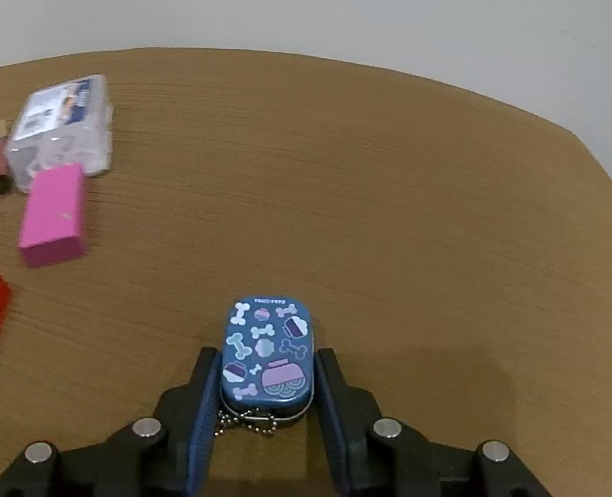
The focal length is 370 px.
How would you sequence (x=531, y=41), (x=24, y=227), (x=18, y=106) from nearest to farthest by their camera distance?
(x=24, y=227) → (x=18, y=106) → (x=531, y=41)

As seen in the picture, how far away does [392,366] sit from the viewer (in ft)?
0.411

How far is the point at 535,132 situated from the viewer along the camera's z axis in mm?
288

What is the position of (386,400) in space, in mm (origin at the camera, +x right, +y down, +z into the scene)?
(29, 53, 116)

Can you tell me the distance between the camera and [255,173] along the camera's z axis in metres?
0.188

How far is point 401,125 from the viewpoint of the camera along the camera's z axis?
244mm

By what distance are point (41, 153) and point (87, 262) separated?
73 millimetres

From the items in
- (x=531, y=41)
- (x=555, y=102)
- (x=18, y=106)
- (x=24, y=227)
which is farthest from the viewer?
(x=555, y=102)

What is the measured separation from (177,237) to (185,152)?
67 mm

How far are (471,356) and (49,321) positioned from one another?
0.169 m

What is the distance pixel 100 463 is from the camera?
0.057 m

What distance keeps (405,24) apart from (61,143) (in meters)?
0.312

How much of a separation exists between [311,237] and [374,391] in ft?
0.240

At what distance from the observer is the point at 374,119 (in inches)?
9.61

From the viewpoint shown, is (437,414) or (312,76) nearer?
(437,414)

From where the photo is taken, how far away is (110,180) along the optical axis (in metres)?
0.173

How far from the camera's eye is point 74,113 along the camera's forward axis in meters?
0.159

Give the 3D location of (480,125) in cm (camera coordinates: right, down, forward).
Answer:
(14.9, -10.3, 27.0)

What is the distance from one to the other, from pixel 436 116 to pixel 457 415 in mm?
229

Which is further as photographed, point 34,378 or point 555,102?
point 555,102

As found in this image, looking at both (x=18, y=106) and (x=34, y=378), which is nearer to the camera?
(x=34, y=378)

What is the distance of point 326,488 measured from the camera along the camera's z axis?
9.4 centimetres

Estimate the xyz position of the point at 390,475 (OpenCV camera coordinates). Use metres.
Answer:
(0.019, 0.049, 0.066)
